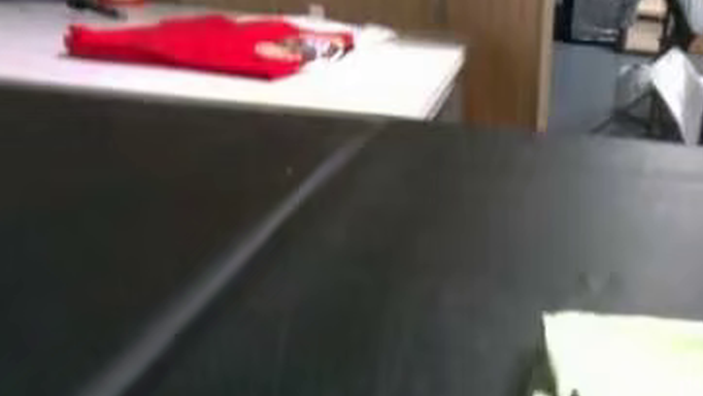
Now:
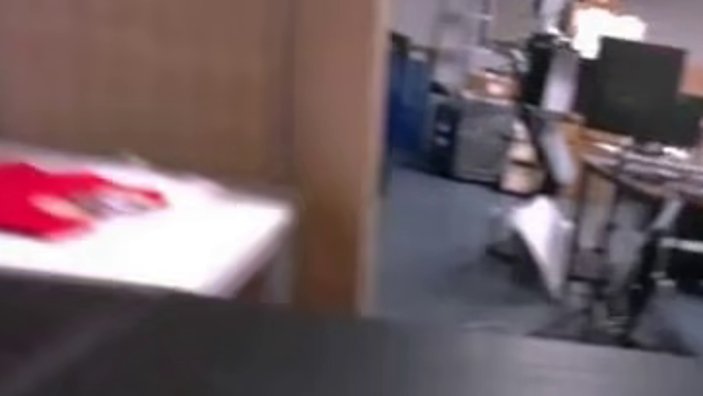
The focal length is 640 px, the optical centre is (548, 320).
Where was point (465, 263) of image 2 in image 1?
[593, 125]
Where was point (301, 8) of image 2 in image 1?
out of view
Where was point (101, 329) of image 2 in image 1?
[348, 148]
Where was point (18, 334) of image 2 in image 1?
[281, 153]
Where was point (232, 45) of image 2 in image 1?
out of view
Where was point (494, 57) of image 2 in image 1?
out of view
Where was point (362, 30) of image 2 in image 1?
out of view
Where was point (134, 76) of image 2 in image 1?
out of view
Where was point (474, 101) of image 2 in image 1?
out of view
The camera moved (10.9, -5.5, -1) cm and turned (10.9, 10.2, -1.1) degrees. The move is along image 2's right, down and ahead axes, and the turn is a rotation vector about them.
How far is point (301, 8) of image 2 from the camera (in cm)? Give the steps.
Same point in image 1: out of view, so can't triangulate
Depth by eye: about 122.8 cm
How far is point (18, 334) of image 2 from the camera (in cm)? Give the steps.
Same point in image 1: (281, 153)
Lens distortion: too large to triangulate
Depth by eye: about 48.3 cm
